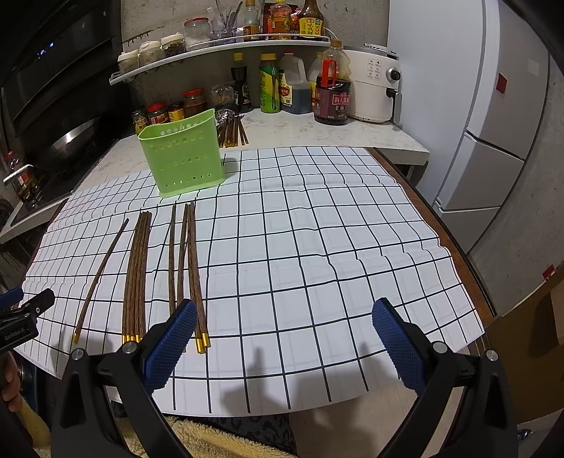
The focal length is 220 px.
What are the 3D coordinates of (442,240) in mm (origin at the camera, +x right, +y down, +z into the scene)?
(269, -1, 300)

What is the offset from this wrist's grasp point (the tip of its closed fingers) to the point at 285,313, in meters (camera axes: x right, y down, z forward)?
(0.000, 0.044, 0.103)

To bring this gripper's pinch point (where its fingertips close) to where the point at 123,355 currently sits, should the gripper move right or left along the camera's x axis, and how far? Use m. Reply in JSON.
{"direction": "left", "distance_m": 0.062}

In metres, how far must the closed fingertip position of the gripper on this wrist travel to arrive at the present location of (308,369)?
0.114

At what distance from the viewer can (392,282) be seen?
25.2 centimetres

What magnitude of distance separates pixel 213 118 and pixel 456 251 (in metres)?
0.469

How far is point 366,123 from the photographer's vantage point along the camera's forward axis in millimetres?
669

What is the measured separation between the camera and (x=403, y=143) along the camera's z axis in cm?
57.2

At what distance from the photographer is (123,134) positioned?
0.691m

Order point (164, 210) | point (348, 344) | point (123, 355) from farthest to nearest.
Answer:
point (164, 210)
point (348, 344)
point (123, 355)

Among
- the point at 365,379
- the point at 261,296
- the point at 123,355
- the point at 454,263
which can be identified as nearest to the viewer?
the point at 123,355

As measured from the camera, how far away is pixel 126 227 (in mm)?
323

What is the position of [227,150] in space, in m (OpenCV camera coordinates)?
(-0.143, -0.228, 0.500)

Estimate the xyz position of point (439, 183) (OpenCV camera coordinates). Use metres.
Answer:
(0.506, -0.191, 0.563)

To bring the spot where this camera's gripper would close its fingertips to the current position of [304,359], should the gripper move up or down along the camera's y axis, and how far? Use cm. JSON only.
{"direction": "down", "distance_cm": 8.4}

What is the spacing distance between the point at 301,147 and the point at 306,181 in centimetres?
16.2

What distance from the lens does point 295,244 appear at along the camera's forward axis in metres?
0.296

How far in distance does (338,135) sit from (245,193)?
38.1 cm

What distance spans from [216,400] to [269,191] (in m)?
0.323

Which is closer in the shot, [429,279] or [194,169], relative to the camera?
[429,279]

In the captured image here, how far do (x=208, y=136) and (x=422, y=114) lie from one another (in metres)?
0.689

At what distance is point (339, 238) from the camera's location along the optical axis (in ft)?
0.993

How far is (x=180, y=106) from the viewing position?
25.87 inches

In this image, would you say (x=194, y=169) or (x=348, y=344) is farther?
(x=194, y=169)

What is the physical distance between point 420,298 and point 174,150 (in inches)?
17.31

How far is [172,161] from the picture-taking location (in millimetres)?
332

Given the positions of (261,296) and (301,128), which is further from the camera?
(301,128)
